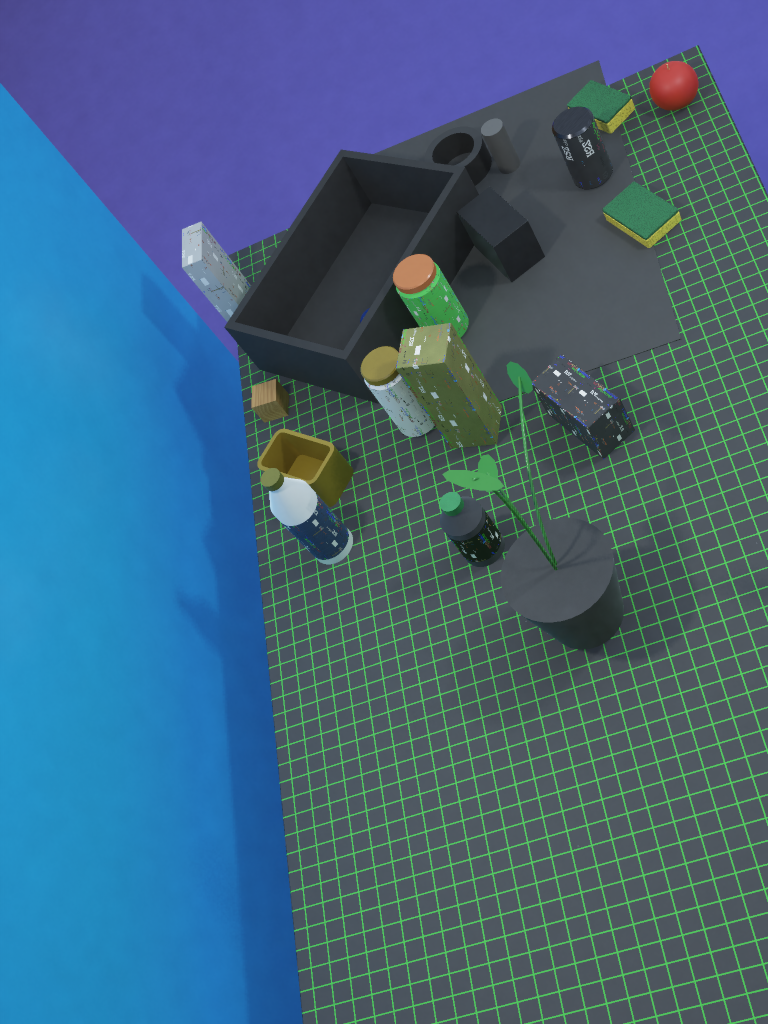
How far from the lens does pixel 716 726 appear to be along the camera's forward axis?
61.20 inches

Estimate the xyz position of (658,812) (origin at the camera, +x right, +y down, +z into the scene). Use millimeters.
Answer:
(325, 356, 1532)

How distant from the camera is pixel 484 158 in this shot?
7.133 feet

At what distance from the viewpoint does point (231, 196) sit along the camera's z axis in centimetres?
397.2

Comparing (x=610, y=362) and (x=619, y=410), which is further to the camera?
(x=610, y=362)

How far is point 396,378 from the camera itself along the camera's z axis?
185.8 cm

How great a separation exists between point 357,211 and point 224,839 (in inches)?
42.63

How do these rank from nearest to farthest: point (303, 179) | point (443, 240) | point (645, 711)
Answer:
1. point (645, 711)
2. point (443, 240)
3. point (303, 179)

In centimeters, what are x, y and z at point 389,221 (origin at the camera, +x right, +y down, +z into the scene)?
(0.9, -50.0, 222.9)

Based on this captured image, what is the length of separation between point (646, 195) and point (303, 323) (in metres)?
0.601

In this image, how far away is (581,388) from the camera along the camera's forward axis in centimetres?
178.5

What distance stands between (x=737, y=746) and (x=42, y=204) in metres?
1.311

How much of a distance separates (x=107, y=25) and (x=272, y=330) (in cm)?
313.2

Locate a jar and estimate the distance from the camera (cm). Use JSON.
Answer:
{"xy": [394, 392], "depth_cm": 187.0}

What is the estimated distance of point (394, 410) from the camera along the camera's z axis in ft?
6.256

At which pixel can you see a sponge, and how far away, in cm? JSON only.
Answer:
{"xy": [604, 105], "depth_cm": 211.4}

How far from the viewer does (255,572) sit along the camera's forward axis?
7.581ft

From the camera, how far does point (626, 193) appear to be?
2004 millimetres

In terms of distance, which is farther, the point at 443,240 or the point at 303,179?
the point at 303,179
